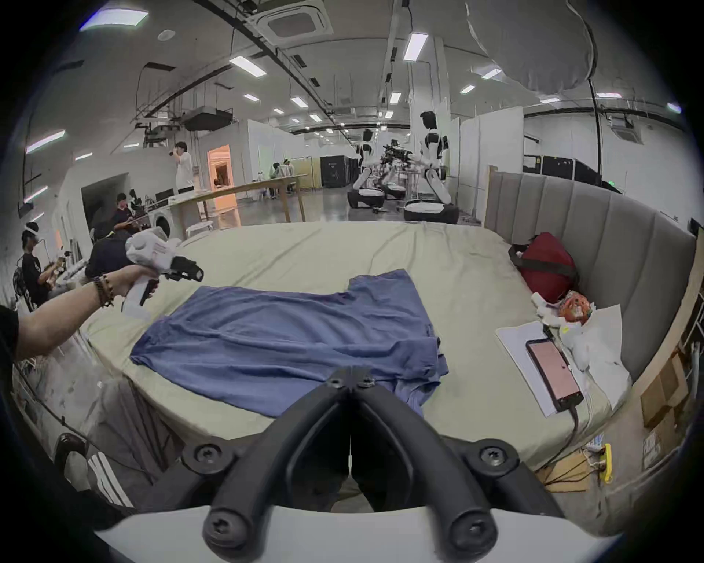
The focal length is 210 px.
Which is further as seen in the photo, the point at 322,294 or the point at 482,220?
the point at 482,220

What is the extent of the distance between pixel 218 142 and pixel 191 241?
7.262 meters

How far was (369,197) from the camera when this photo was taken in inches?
142.25

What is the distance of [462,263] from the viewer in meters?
0.630

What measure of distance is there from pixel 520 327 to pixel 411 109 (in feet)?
20.925

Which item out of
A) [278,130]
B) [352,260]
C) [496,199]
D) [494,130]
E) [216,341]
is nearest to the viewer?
[216,341]

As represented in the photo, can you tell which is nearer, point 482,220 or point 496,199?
point 496,199

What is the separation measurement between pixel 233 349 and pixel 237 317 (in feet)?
0.343

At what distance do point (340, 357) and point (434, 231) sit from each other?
2.806 feet

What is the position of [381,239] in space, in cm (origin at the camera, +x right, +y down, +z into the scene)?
(12.2, -17.5, 85.5)

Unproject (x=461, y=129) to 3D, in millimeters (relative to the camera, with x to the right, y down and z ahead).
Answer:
(2019, -2805, 2819)

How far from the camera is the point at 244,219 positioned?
427.6 cm

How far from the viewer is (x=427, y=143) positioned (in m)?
1.969

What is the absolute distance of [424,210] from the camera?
2323 mm

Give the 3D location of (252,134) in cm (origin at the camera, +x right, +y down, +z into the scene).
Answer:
(-343.0, -503.8, 541.9)

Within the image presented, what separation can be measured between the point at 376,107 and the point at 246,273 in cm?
899.0

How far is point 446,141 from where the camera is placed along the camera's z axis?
196.7 cm

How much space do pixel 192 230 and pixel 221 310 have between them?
174.6 centimetres

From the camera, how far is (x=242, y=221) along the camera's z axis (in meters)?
4.068

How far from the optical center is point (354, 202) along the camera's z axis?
147.81 inches

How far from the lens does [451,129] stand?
3.231 metres

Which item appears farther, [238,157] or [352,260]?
[238,157]

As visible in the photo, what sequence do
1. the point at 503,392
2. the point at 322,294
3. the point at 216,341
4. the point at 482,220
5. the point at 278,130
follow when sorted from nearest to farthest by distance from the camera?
the point at 503,392, the point at 216,341, the point at 322,294, the point at 482,220, the point at 278,130
